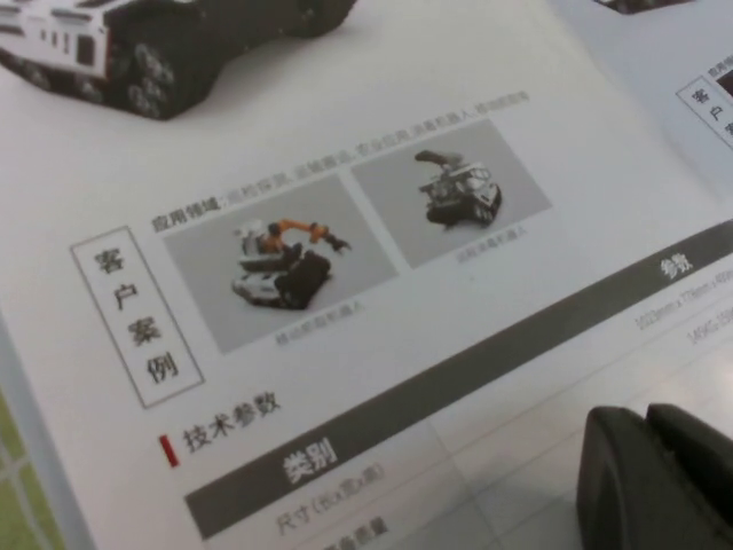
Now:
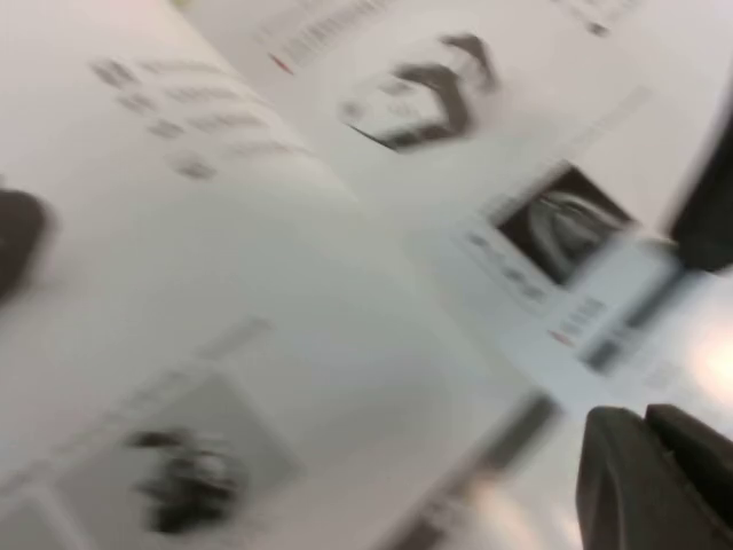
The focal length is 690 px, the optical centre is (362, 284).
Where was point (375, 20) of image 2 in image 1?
out of view
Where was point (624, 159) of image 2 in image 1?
out of view
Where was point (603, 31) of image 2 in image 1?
out of view
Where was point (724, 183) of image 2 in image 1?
out of view
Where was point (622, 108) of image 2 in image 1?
out of view
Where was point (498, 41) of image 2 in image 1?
out of view
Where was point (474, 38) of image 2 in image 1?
out of view
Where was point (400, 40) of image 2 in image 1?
out of view
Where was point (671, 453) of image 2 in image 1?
on the gripper
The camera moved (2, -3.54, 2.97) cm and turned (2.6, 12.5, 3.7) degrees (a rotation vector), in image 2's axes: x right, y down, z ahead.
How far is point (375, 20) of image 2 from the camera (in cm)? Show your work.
Match in image 1: out of view, so can't triangulate
Depth by eye ≈ 29.0 cm
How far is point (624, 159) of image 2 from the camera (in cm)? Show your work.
Match in image 1: out of view, so can't triangulate
Depth by eye ≈ 26.6 cm
